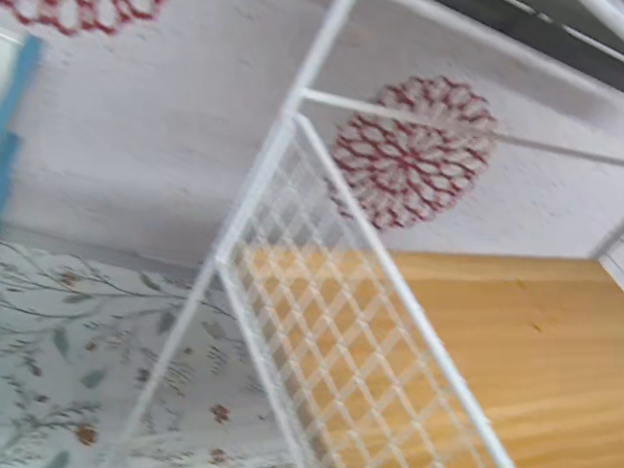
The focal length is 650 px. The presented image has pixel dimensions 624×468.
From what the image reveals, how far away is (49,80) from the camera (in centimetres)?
52.7

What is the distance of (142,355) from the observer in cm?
54.0

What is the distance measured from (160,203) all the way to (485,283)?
353 mm

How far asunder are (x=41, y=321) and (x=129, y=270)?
103mm

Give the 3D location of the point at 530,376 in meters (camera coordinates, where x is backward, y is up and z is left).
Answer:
(-0.330, -0.069, -0.109)

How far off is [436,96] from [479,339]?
330 millimetres

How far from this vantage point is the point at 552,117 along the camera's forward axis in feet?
2.167

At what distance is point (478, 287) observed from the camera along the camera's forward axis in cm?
36.5

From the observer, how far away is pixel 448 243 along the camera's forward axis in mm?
744

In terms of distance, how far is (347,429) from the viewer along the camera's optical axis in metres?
0.239

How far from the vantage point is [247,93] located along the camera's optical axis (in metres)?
0.569

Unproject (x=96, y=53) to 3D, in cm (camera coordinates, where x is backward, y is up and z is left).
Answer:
(-52.0, 13.3, 17.4)

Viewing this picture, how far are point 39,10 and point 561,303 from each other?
417 mm

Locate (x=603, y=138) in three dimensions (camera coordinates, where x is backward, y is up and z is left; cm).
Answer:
(-68.9, 8.8, -29.4)

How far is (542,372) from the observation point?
0.339 m

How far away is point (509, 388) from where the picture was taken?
1.034 feet

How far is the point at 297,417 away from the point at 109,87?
383 mm
